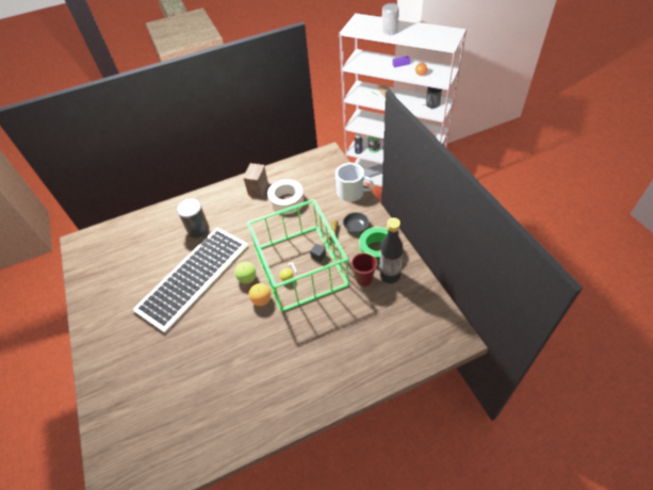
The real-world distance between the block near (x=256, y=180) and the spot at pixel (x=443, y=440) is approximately 1.25m.
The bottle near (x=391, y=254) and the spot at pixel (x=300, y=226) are 0.34m apart.
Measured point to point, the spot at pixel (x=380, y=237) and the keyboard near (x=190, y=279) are 0.58m apart.
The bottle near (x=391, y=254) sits 1.22m from the camera.
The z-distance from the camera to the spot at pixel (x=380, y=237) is 1.41m.
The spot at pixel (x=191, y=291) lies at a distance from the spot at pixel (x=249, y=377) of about 0.33m.
